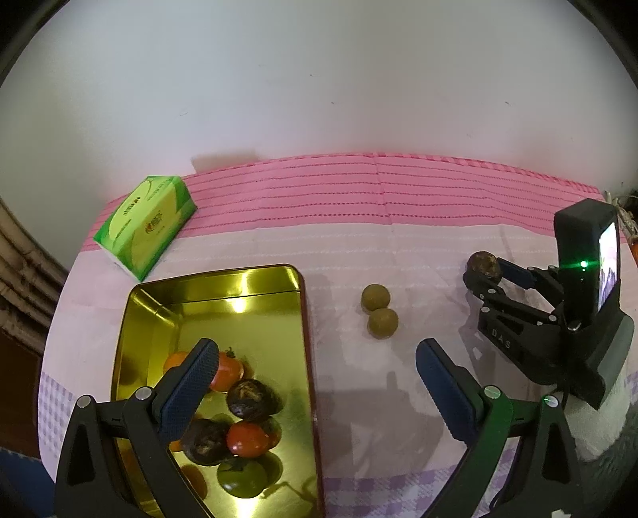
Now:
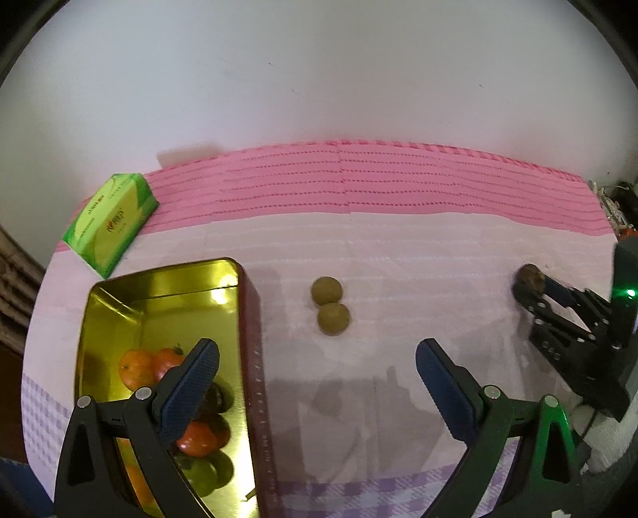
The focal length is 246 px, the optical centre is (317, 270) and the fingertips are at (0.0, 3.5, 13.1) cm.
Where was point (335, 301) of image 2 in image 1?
[385, 307]
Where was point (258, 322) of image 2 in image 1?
[312, 326]
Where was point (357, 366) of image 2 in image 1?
[405, 368]
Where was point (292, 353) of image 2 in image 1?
[344, 356]
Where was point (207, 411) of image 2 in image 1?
[262, 413]
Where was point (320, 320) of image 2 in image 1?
[372, 324]
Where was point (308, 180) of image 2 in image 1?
[350, 191]
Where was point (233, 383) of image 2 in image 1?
[288, 385]
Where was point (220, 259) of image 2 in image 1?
[279, 266]
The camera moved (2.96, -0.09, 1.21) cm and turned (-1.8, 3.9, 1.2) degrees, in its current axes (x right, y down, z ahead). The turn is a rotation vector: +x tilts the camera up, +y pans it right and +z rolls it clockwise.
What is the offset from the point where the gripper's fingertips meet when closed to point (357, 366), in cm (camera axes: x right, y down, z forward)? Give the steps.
Match in image 1: (405, 368)
Lens distortion: too large to triangulate
Estimated depth ~ 17.2 cm
Right of the camera ~ 3.0 cm
Down from the camera ~ 7.2 cm
From the fingertips = (right, down, depth) - fingertips = (3.0, 7.2, 17.2) - (0.0, 3.5, 13.1) = (3.0, 3.7, 4.1) cm
If I closed now, would that point be between the fingertips? no
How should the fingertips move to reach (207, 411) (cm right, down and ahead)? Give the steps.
Match in image 1: (262, 413)
Lens distortion: too large to triangulate
Estimated depth ~ 13.8 cm
Right of the camera ~ -7.6 cm
Down from the camera ~ 9.8 cm
From the fingertips = (right, down, depth) - fingertips = (-7.6, 9.8, 13.8) - (0.0, 3.5, 13.1) = (-7.6, 6.3, 0.7) cm
If I closed now, would that point be between the fingertips? no
